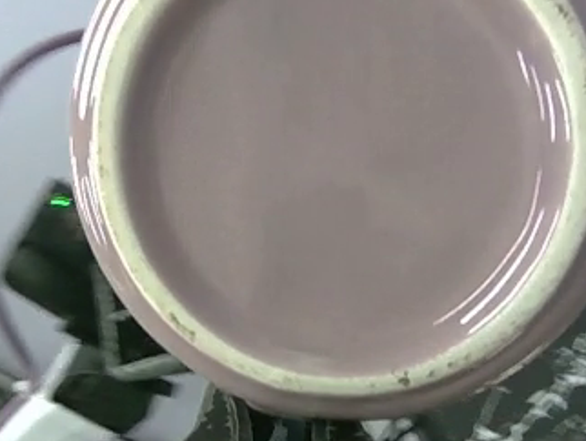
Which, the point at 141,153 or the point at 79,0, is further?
the point at 79,0

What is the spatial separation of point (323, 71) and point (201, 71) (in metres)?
0.016

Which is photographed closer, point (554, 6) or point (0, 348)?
point (554, 6)

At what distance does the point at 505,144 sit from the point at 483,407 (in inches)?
21.68

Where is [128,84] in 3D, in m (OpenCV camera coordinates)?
(-0.022, -0.018, 0.097)

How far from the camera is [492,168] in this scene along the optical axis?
9.8cm

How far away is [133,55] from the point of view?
3.78 inches

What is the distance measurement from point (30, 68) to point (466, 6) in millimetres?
641

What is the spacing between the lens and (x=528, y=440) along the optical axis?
21.32 inches

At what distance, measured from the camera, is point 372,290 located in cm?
10.0

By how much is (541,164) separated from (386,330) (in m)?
0.031

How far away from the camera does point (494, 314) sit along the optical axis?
0.097 metres

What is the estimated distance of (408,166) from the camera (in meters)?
0.098

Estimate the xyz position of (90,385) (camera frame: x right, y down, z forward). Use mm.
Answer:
(-120, 98, 415)

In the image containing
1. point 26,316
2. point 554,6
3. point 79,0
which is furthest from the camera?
point 26,316

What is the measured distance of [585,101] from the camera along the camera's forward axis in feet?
0.308

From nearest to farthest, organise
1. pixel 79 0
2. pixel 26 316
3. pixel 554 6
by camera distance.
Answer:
pixel 554 6 → pixel 79 0 → pixel 26 316

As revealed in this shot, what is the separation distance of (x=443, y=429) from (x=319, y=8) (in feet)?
1.919

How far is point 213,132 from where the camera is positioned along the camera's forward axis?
99mm

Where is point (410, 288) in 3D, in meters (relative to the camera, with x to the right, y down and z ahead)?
(0.016, 0.010, 0.099)

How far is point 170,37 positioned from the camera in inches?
3.83
